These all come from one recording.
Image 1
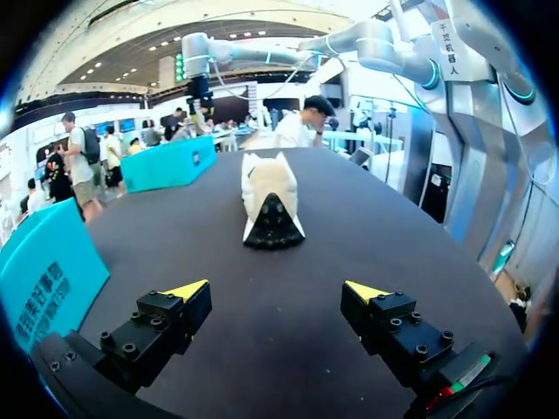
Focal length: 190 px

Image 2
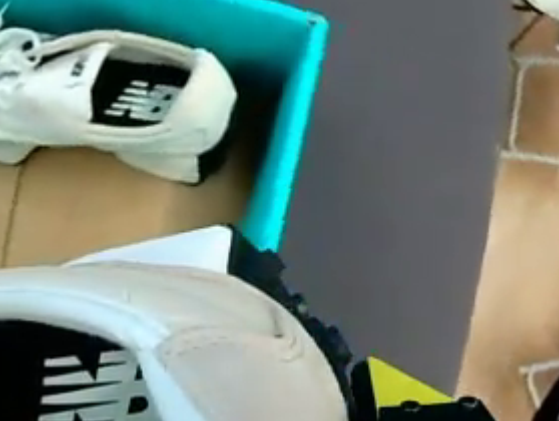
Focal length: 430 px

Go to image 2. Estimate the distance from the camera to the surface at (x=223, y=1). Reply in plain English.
Close to 22.8 centimetres.
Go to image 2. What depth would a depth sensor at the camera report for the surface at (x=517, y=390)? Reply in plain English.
Its depth is about 122.1 centimetres.
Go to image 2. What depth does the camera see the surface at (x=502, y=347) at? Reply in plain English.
121.8 centimetres, roughly.
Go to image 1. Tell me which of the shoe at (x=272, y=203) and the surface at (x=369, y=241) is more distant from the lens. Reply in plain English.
The farther one is the surface at (x=369, y=241).
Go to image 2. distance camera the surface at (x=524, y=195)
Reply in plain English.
I'd estimate 125.6 centimetres.
